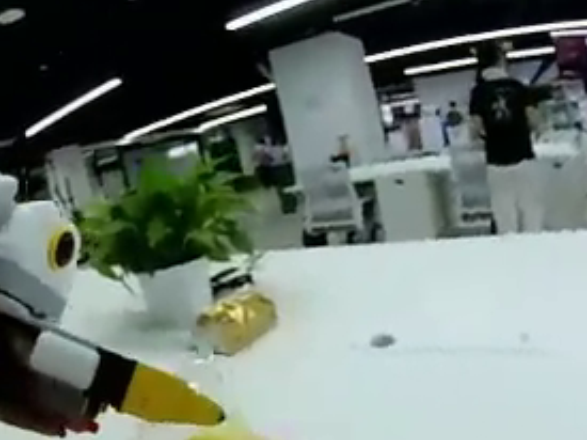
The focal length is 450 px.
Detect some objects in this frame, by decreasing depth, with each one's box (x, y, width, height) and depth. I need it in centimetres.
white office chair: [299, 164, 68, 82]; 354.7 cm
white office chair: [448, 143, 45, 90]; 283.4 cm
green potted plant: [79, 162, 173, 163]; 83.6 cm

